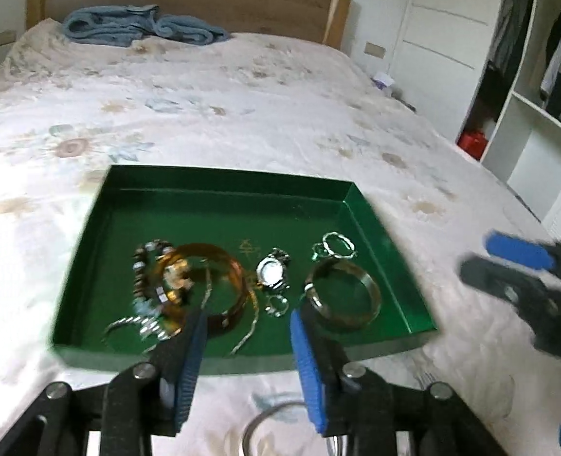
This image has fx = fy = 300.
Find the real distance, not the image one, between the point at (251, 92) and the point at (151, 42). (in cm) Reply in plain English. Approximately 69.6 cm.
Find the real distance, not the image one, between the point at (254, 67) and the point at (278, 155). (in cm) Reply in plain English. Approximately 73.7 cm.
Find the real distance, not the image one, between the point at (356, 48) and the point at (27, 120). (in cm) Reply in plain English. Approximately 193.3 cm.
Which sits closer to the camera, the point at (251, 92) or the point at (159, 32), in this frame? Reply in plain English. The point at (251, 92), it seems.
Measure how much further back the point at (151, 42) is relative to the point at (278, 155). (in cm) Reply in plain English. 55.1 cm behind.
Am I right that the point at (254, 67) is closer to the camera than the point at (27, 120), or not? (yes/no) No.
Estimate the camera's range to the point at (356, 48). (in cm) Reply in plain English. About 171.4 cm from the camera.
